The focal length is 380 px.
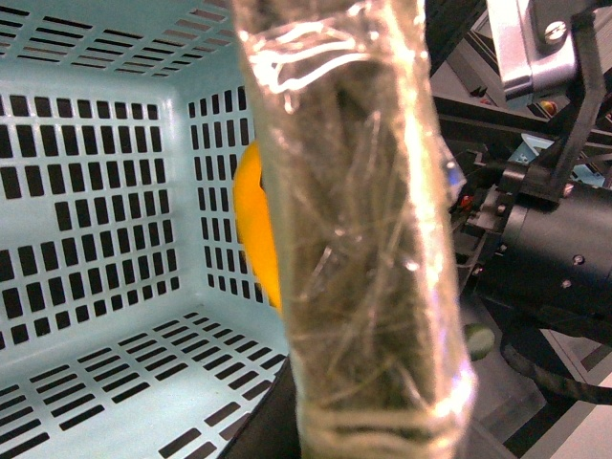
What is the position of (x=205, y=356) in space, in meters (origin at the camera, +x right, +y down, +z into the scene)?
(-0.079, 0.096, 0.300)

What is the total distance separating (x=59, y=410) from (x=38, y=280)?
9.7cm

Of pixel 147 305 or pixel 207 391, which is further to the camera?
pixel 147 305

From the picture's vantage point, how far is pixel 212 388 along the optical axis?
0.879 feet

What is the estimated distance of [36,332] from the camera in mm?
289

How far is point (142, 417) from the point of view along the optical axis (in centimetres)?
24.3

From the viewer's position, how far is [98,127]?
0.30 metres

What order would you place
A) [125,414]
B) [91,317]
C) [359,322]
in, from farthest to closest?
[91,317]
[125,414]
[359,322]

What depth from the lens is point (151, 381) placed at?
0.899ft

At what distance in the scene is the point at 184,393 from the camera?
26.4 centimetres

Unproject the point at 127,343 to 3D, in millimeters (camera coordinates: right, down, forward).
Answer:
(-148, 91, 316)

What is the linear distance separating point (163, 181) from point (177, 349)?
0.15 metres

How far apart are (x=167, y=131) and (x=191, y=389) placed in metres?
0.22

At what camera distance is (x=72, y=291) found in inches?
11.93

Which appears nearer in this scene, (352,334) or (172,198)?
(352,334)

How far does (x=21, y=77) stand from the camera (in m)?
0.26

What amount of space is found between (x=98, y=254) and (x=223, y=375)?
14.3cm

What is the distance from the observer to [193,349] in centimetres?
30.8

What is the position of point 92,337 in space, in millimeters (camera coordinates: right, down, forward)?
(-177, 85, 314)

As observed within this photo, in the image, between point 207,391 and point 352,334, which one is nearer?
point 352,334

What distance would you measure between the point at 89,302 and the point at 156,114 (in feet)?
0.56

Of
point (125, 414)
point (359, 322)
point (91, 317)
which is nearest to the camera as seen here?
point (359, 322)

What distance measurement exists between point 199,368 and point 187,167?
17.3cm
